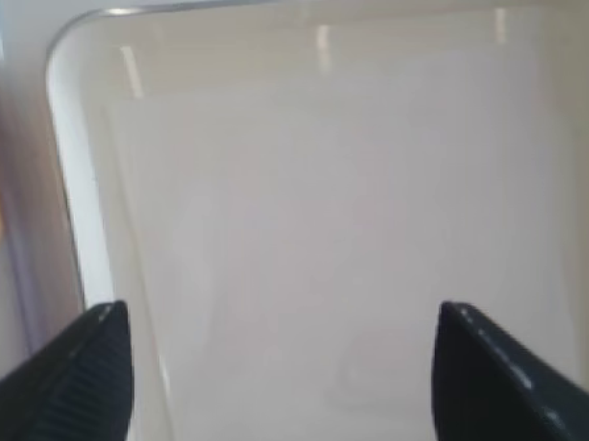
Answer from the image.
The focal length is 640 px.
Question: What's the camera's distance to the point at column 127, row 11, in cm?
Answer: 26 cm

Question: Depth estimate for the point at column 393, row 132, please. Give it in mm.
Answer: 298 mm

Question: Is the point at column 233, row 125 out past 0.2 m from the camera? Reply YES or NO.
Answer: YES

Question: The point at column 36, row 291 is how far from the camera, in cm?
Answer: 29 cm

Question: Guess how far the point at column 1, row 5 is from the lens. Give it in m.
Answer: 0.26 m

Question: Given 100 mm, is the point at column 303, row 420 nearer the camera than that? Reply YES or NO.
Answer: NO

